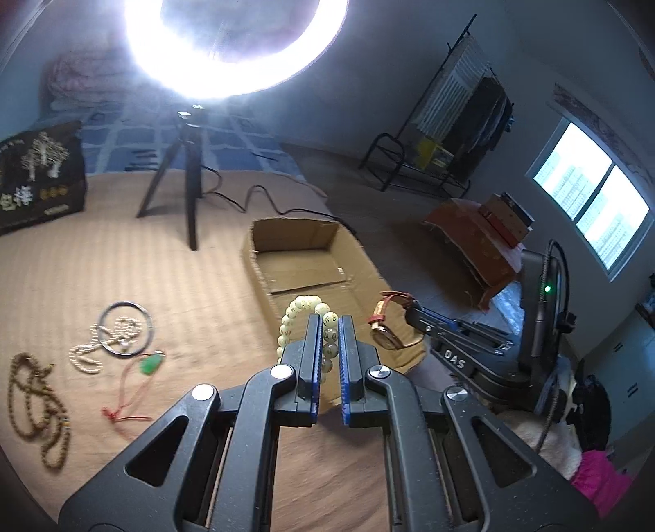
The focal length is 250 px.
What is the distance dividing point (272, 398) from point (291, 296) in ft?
0.935

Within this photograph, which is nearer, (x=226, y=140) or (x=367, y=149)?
(x=226, y=140)

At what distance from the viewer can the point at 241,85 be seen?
0.241 metres

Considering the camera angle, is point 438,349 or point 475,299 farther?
point 475,299

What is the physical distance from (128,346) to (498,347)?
1.200 ft

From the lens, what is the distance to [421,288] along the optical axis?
1129mm

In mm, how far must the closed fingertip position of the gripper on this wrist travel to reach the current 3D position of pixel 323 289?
253

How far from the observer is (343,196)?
1.444 m

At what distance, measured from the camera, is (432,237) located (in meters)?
1.624

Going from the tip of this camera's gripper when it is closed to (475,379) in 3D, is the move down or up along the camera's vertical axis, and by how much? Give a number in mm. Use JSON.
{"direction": "down", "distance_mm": 45}

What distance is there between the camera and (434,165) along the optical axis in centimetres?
198.3

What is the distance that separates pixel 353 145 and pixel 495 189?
6.303 ft

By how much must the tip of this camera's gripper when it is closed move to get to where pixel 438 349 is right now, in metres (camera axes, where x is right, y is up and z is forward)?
(0.086, -0.036, 0.043)

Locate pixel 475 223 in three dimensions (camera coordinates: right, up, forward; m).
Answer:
(0.911, 0.213, 1.359)

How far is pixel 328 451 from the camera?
0.218 metres

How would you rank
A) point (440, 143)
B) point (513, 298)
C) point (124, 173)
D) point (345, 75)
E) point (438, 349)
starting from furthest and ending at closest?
point (440, 143), point (513, 298), point (345, 75), point (124, 173), point (438, 349)

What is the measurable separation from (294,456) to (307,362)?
0.207 meters

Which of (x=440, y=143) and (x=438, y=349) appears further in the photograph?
(x=440, y=143)

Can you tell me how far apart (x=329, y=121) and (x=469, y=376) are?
193.0 cm

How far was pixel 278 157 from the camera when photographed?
69.9 cm

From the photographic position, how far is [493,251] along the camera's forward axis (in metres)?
1.284

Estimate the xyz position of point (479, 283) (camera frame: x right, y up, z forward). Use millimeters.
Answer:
(999, -166, 1443)

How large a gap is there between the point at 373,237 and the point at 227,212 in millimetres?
935

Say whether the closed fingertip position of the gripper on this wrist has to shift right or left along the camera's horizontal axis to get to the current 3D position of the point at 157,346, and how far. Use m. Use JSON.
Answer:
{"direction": "left", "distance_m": 0.186}

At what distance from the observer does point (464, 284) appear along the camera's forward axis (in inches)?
54.23

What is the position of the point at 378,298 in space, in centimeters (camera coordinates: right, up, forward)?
(7.4, -6.0, 36.9)

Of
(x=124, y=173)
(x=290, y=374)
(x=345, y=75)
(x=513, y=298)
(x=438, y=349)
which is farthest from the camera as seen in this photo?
(x=513, y=298)
